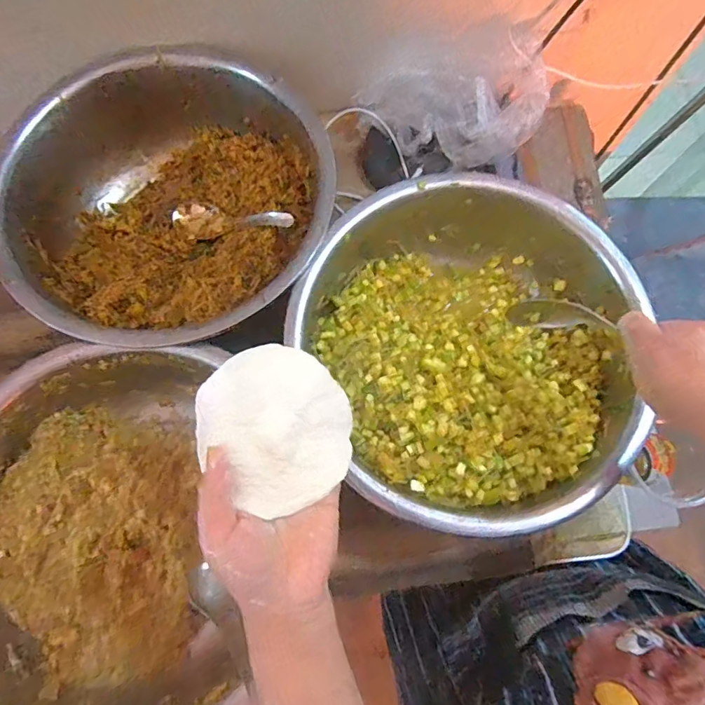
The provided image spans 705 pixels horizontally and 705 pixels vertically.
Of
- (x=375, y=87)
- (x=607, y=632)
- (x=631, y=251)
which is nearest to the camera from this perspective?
(x=607, y=632)

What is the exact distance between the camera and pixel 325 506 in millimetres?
331

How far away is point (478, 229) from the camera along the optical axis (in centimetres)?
55.9

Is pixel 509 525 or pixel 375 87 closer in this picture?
pixel 509 525

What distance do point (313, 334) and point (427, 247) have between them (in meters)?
0.186

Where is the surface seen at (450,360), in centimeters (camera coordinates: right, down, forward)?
(10.0, 0.8, 49.5)

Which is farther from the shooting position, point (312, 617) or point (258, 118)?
point (258, 118)

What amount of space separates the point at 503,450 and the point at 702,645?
20.0 cm

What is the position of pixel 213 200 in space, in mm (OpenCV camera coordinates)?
(-173, -188, 604)

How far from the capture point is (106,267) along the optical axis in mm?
532

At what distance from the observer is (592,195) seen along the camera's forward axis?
2.121 ft

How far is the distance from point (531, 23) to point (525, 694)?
0.650 m

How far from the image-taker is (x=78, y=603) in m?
0.453

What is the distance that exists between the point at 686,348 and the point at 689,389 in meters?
0.028

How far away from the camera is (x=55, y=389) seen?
1.542ft

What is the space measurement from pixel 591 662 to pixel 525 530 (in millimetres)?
154

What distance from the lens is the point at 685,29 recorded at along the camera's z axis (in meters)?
0.648

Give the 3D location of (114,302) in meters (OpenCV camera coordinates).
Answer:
(-0.240, -0.051, 0.491)

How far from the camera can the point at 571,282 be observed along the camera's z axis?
0.529 m

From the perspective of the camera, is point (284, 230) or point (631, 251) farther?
point (631, 251)

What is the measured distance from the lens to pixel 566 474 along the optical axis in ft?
1.469

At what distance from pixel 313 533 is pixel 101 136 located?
1.671ft

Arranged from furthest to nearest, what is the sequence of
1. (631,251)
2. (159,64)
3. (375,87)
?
(631,251), (375,87), (159,64)
